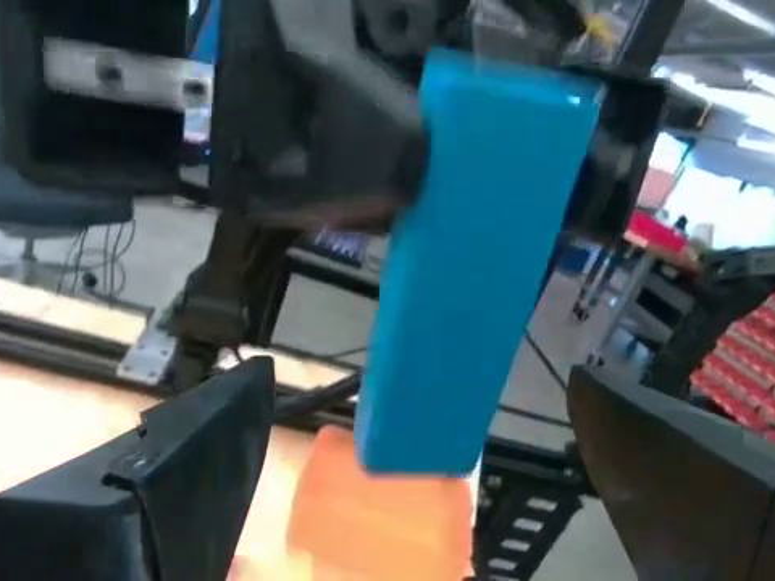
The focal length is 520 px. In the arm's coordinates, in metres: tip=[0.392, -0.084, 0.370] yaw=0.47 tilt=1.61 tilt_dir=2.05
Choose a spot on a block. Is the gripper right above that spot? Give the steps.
Block: pixel (481, 257)
Spot straight below the gripper: below the picture
Error right in the picture ≈ -0.005 m
Error up in the picture ≈ -0.013 m (measured parallel to the ground, though from here the point appears above the landing spot)
Picture right, in the arm's axes = (cos(yaw), sin(yaw)) = (cos(0.47), sin(0.47)) = (0.892, 0.453)
Picture up, in the arm's axes = (-sin(yaw), cos(yaw)) = (-0.453, 0.892)
Move = error right × picture right + error up × picture up = -0.005 × (0.892, 0.453) + (-0.013) × (-0.453, 0.892) = (0.001, -0.014) m
Goal = tip + move = (0.392, -0.084) + (0.001, -0.014) = (0.393, -0.098) m
Distance to move = √(0.001² + (-0.014)²) = 0.014 m
Lined up (within 0.02 m)? 0.014 < 0.02, so yes
